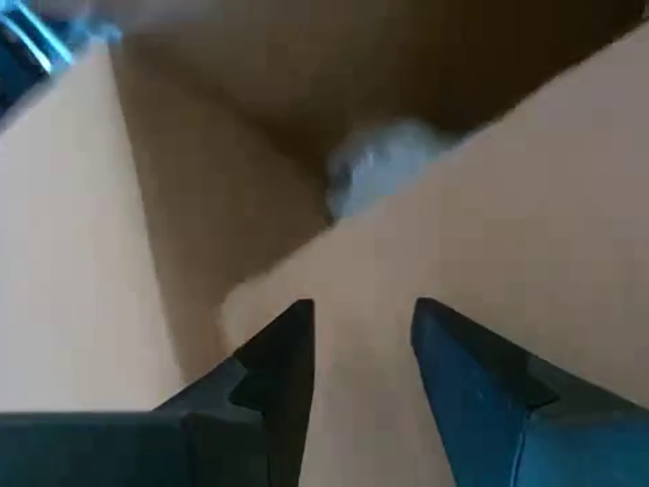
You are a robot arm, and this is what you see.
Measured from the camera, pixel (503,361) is 7.1cm away.
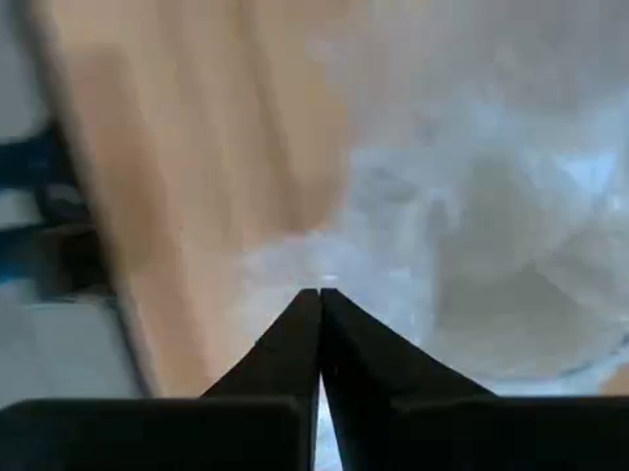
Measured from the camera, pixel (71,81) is 25.8cm away.
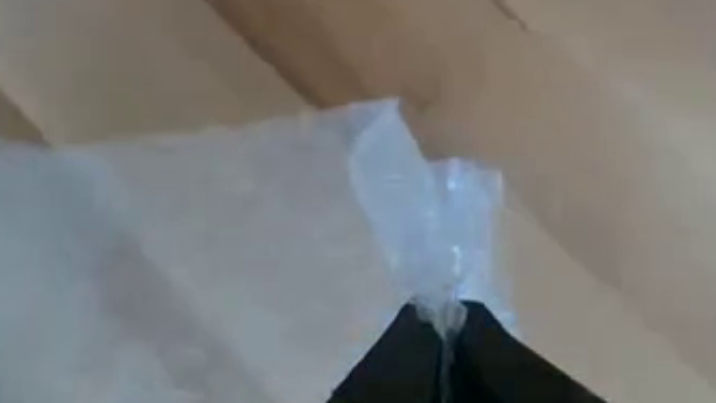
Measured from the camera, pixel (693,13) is 17.8cm away.
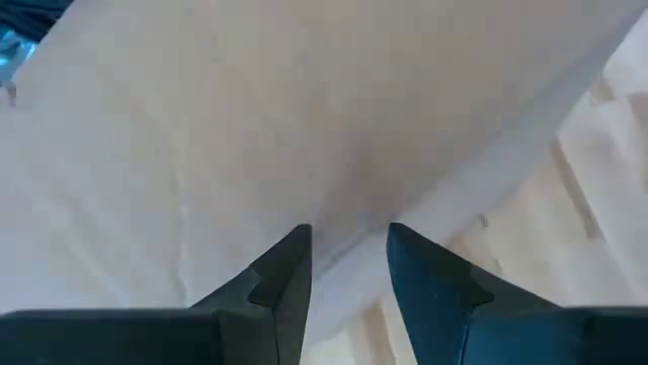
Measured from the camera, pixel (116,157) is 19.7cm away.
